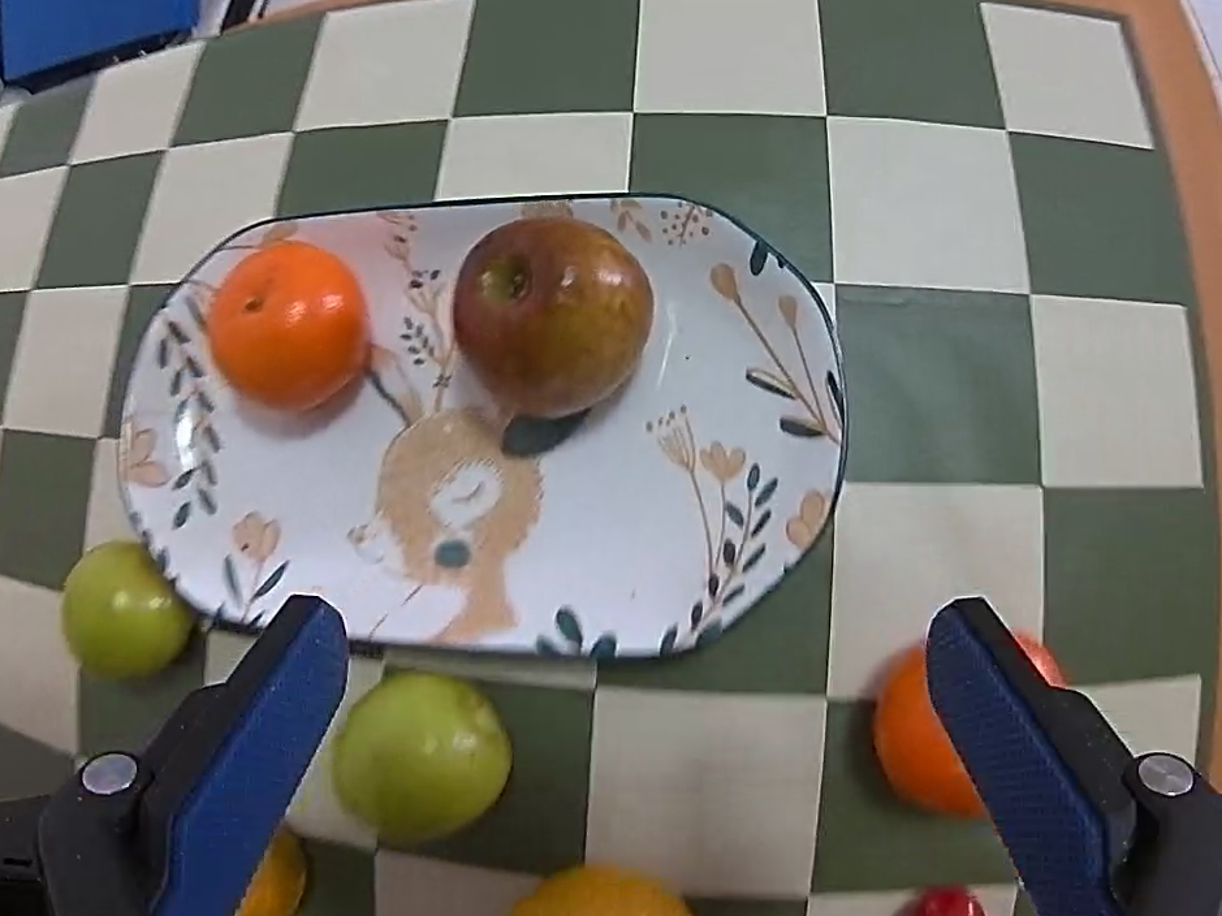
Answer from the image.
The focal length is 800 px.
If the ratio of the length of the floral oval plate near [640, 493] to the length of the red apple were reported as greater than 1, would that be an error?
no
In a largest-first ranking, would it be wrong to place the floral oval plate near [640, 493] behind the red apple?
yes
